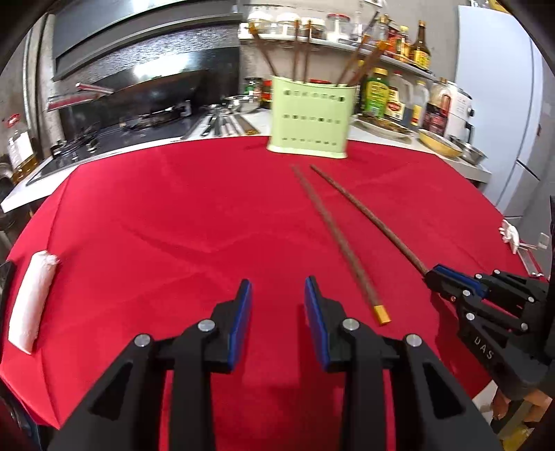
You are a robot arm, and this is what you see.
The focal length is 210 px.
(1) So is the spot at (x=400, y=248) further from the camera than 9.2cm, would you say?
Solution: yes
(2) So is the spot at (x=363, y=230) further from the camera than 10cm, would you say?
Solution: yes
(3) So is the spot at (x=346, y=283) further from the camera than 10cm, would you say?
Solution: yes
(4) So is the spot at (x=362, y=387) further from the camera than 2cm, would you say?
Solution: yes
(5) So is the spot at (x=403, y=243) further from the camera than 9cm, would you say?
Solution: yes
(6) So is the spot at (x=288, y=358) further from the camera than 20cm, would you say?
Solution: no
